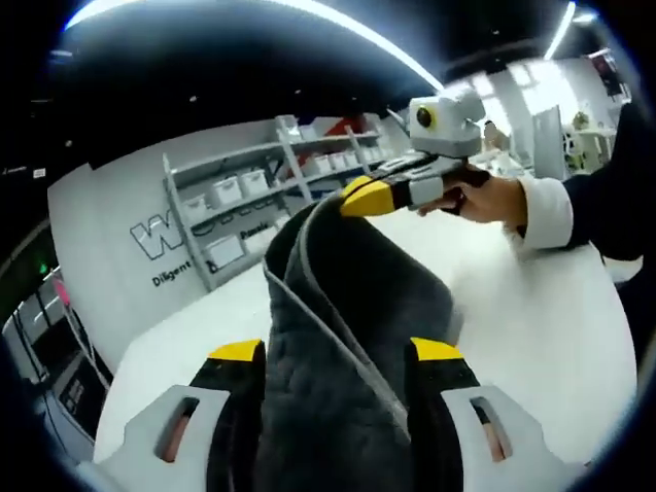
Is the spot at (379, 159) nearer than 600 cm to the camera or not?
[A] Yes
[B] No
A

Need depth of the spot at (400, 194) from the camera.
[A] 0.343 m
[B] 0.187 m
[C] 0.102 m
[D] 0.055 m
B

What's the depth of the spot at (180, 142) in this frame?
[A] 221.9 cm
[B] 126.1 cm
A

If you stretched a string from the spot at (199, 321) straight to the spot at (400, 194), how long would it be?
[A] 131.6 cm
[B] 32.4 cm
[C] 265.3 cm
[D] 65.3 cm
D

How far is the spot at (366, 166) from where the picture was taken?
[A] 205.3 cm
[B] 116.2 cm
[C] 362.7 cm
C

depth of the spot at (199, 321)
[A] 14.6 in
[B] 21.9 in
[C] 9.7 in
B

